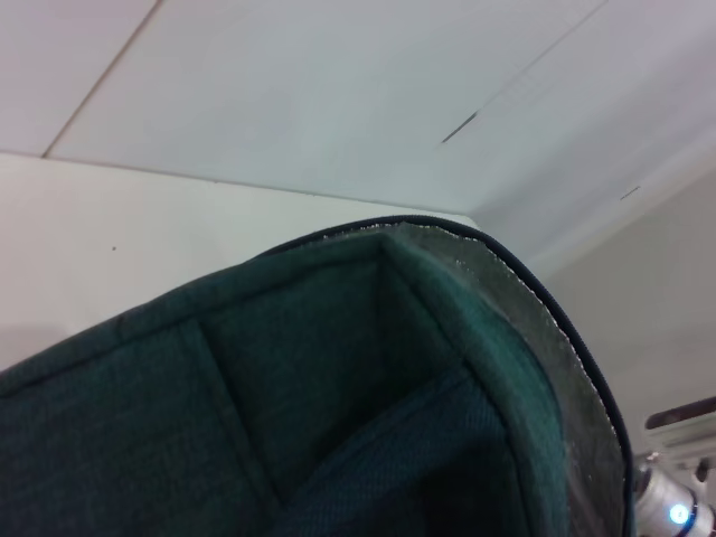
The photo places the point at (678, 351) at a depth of 1.44 m.
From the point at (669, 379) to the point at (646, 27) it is 0.99 m.
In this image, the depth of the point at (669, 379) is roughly 1.45 m.
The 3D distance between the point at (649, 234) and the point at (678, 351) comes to 0.25 m.
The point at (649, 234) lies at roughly 1.44 m from the camera.
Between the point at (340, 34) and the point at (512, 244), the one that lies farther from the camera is the point at (512, 244).
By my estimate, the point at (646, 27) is 0.66 m from the camera.
